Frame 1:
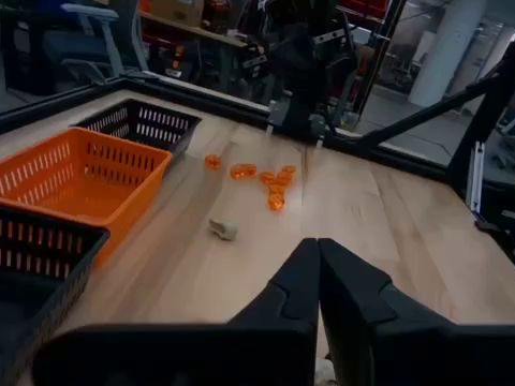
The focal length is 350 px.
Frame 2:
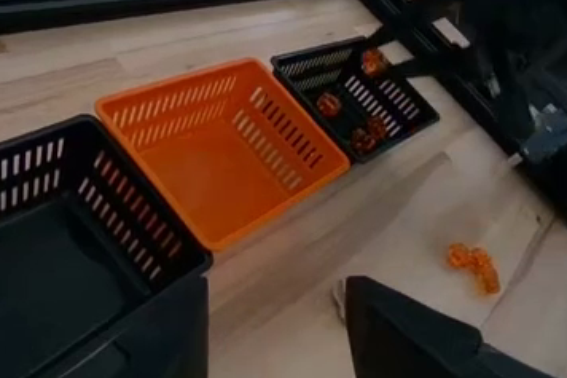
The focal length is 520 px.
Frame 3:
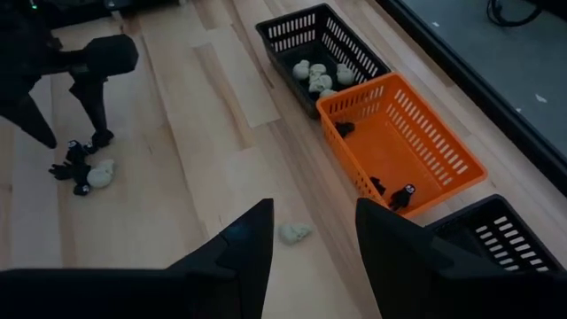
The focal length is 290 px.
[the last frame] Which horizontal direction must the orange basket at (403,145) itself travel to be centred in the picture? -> left
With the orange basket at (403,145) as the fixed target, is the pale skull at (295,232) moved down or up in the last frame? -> up
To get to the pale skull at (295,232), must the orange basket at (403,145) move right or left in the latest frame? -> left
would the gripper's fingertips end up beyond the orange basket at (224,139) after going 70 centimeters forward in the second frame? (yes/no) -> Yes.
